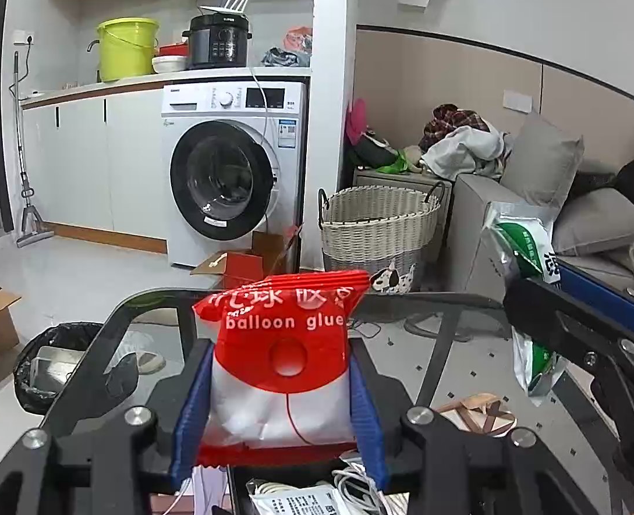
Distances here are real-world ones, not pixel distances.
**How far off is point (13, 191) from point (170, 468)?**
2.45 meters

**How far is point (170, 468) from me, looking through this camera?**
0.06 meters

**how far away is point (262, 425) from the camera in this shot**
0.10 meters

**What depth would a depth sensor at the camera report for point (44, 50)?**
1.56 meters

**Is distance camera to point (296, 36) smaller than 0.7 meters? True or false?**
false

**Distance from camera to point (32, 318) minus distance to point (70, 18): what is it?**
-0.59 meters

